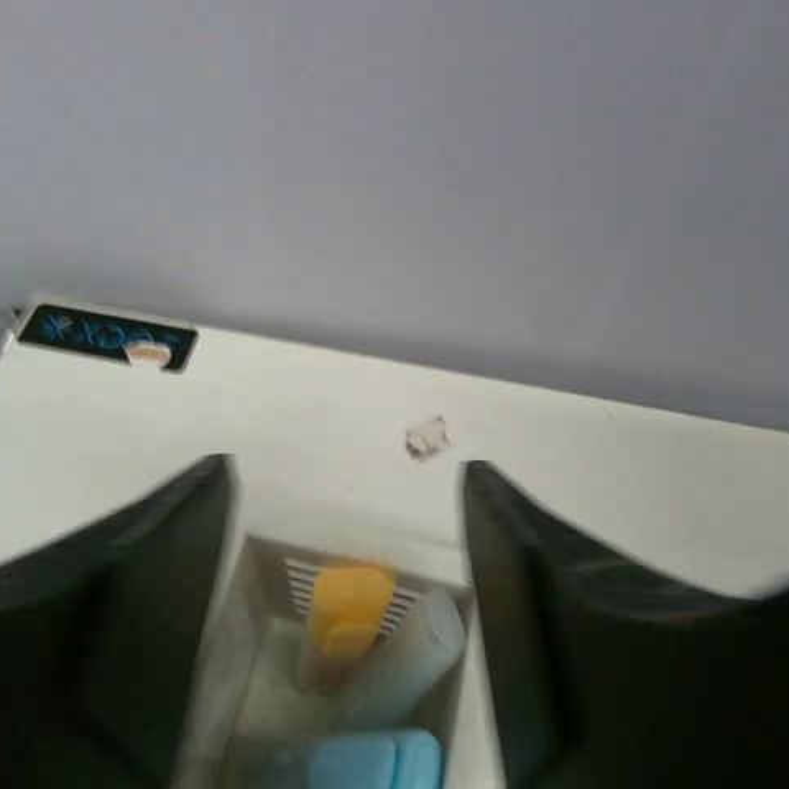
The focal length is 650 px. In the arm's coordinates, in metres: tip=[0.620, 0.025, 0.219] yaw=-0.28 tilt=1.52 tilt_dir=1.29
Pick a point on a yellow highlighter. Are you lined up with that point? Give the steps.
Yellow highlighter: pixel (352, 595)
Where the gripper would land if lowered straight down: (337, 584)
Gap right in the image ≈ 0.005 m
Gap up in the image ≈ -0.004 m
Image right, in the arm's axes = (cos(yaw), sin(yaw)) = (cos(-0.28), sin(-0.28)) = (0.961, -0.276)
Image up, in the arm's axes = (-sin(yaw), cos(yaw)) = (0.276, 0.961)
Move = gap right × image right + gap up × image up = 0.005 × (0.961, -0.276) + (-0.004) × (0.276, 0.961) = (0.004, -0.005) m
Target = tip + move = (0.620, 0.025) + (0.004, -0.005) = (0.624, 0.020) m
Length of the move = √(0.004² + (-0.005)²) = 0.006 m
Lined up (within 0.02 m)? 0.006 < 0.02, so yes
